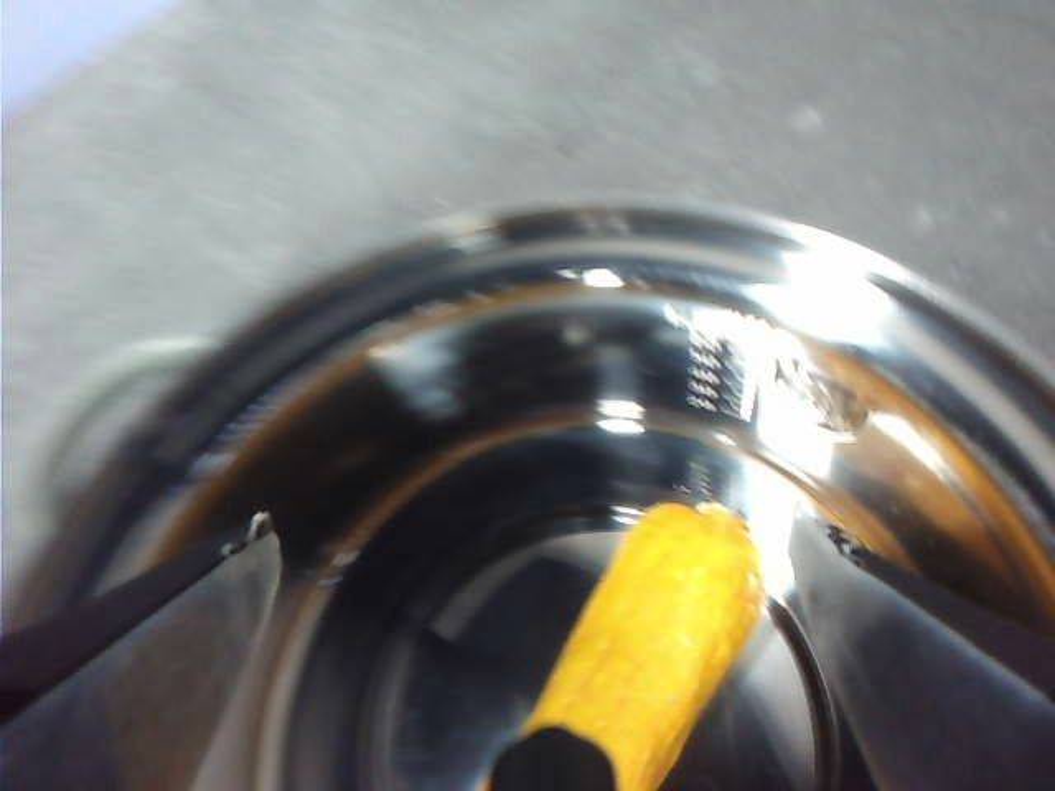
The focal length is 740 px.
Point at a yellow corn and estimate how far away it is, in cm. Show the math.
Position in the image: (660, 645)
Endpoints: (597, 747), (727, 514)
Apparent span = √((727 − 597)² + (747 − 514)²) = 267 px
Actual span ≈ 6.7 cm
Distance from the camera = focal length × actual span ÷ apparent span = 740 × 6.7 ÷ 267 = 18.6 cm
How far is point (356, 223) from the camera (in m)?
0.39
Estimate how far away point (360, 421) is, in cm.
20.0
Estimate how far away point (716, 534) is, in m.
0.19
